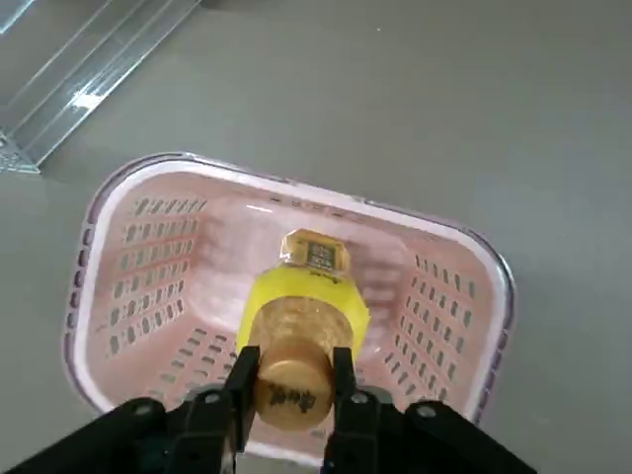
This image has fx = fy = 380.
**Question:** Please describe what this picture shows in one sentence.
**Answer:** A black gripper holds a bottle with a yellow label and an orange-tan cap over a pink perforated basket on a grey surface, with part of a clear plastic object at the upper left.

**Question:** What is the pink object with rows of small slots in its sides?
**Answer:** A plastic basket.

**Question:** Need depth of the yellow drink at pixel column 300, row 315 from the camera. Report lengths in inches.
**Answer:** 6.4 inches.

